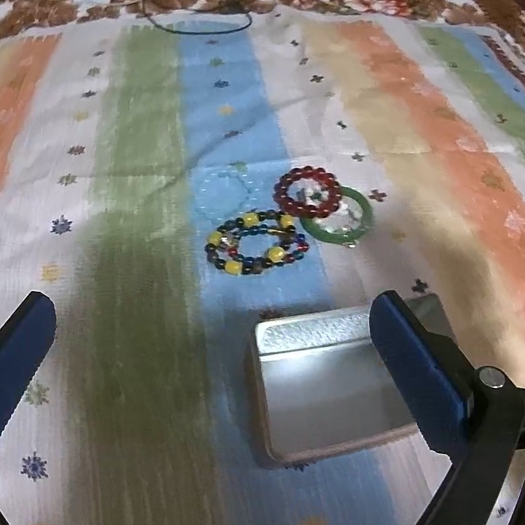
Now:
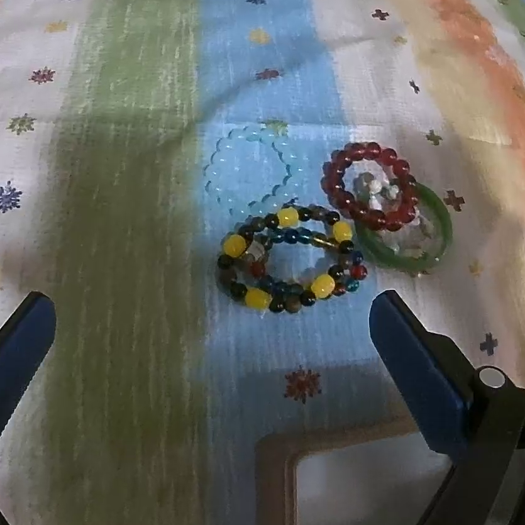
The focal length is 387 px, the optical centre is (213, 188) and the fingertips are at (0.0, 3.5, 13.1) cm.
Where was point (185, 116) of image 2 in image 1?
[178, 167]
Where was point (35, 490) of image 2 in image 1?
[84, 406]
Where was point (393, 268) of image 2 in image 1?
[330, 243]
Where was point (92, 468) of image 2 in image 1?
[125, 384]
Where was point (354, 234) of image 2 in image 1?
[299, 224]
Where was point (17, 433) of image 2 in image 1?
[71, 365]
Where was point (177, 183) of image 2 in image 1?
[176, 207]
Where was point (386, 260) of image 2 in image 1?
[324, 238]
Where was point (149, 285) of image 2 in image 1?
[162, 267]
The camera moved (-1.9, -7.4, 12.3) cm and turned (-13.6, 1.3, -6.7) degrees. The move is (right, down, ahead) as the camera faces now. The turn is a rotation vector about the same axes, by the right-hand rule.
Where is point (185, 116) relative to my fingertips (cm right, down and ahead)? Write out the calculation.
In image 1: (178, 167)
Lens distortion: small
Corrected for the turn = (178, 167) rotated by (13.6, -1.3, 6.7) degrees = (176, 67)
Shift in y = 67 - 116 = -49 px
Pixels from centre = 67 - 188 = -121 px
Depth = (focal length · move down - pixels from centre · move ahead) / shift = (387 · (-7.4) - (-121) · 12.3) / (-49) = (-2863.8 - (-1488.3)) / (-49) = -1375.5 / (-49) = 28.1 cm
Right of the camera = (x - centre x) · depth / focal length = (185 - 213) · 28.1 / 387 = -2.0 cm
Down from the camera = (y - centre y) · depth / focal length = (116 - 188) · 28.1 / 387 = -5.2 cm
Offset = (right, down, depth) - fingertips = (-2.0, -5.2, 28.1) - (0.0, 3.5, 13.1) = (-2.0, -8.7, 15.0) cm
Between the fingers? no
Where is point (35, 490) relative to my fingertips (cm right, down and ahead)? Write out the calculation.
In image 1: (84, 406)
Lens distortion: too large to triangulate
Depth ≈ 14.3 cm
Right of the camera ≈ -9.5 cm
Down from the camera ≈ 16.2 cm
Offset = (right, down, depth) - fingertips = (-9.5, 16.2, 14.3) - (0.0, 3.5, 13.1) = (-9.5, 12.7, 1.2) cm
Between the fingers? no
